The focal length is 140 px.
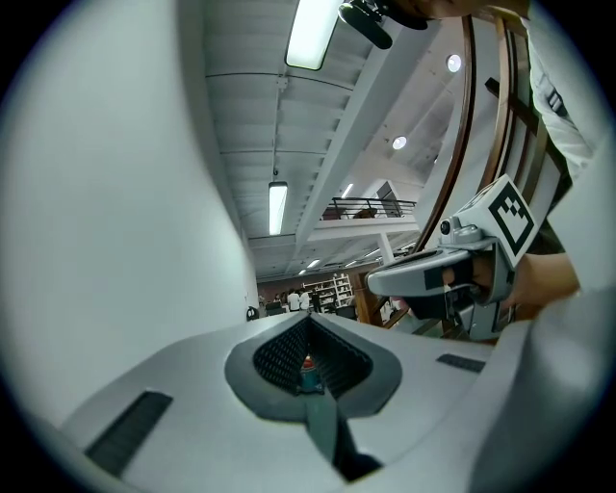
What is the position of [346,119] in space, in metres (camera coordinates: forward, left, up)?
(1.045, -0.349, 1.109)

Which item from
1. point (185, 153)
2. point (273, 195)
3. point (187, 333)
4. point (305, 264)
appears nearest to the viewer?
point (187, 333)

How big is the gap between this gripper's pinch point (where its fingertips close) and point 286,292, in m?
5.841

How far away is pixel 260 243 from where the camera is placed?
3.335 metres

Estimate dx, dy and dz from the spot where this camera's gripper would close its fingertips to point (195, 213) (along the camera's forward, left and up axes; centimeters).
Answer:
(61.5, 67.1, 23.2)

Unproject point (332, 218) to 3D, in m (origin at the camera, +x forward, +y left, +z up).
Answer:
(4.067, -0.699, 0.723)

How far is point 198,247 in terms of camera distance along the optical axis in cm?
74.1

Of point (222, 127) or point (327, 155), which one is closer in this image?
point (222, 127)

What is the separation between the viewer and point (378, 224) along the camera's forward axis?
413.2 centimetres

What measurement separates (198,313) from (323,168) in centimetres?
179.1

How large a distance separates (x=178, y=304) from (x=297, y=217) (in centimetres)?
249.2

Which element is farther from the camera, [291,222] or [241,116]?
[291,222]

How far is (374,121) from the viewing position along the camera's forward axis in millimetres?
986

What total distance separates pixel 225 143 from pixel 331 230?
2.986 meters

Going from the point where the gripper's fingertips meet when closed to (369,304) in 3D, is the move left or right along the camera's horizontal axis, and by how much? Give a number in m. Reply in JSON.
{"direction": "right", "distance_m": 0.572}

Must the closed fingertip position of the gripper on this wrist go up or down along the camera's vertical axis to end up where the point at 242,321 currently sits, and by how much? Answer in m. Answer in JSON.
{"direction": "down", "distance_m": 0.853}

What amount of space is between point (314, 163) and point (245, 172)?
81.7cm

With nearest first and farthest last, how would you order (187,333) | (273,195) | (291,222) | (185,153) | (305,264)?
1. (187,333)
2. (185,153)
3. (273,195)
4. (291,222)
5. (305,264)

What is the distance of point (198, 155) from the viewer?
71.3 cm

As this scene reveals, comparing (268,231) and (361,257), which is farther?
(361,257)

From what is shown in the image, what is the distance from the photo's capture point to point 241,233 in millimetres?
2354

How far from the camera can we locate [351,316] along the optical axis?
3263 mm

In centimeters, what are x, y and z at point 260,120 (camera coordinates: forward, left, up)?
(100.2, 41.2, 106.3)

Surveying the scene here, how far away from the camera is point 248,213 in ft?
7.575

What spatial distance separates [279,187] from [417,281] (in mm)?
1447

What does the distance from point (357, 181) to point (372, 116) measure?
403.8 centimetres

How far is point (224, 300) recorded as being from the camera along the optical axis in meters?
1.070
